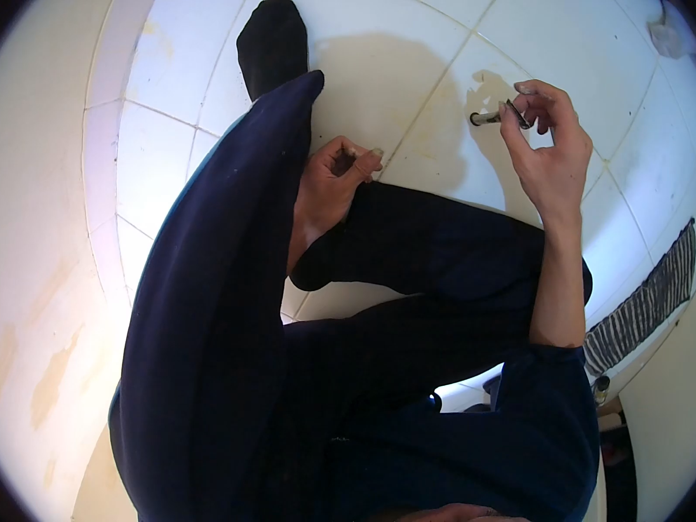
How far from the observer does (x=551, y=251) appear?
0.215 m

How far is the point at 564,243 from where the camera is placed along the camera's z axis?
193 mm

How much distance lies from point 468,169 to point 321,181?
0.653 ft

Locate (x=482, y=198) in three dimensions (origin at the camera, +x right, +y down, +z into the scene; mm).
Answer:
(189, -87, 336)

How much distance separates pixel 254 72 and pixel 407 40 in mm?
193

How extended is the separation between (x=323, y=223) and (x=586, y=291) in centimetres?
41.1

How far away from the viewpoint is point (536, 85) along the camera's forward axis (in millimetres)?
139

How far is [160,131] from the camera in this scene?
34.2 cm

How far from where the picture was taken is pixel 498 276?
32.9 cm

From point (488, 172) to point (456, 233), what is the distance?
0.322ft

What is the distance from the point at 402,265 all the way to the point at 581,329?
27.2cm

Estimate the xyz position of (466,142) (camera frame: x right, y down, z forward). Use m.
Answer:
(0.154, -0.154, 0.298)

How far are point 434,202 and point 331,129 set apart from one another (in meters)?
0.171

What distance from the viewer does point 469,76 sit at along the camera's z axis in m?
0.245

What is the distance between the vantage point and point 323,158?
10.86 inches

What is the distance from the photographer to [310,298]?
512 millimetres

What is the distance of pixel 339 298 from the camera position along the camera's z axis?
499 millimetres

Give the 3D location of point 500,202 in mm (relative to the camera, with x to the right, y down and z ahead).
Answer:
(221, -84, 334)
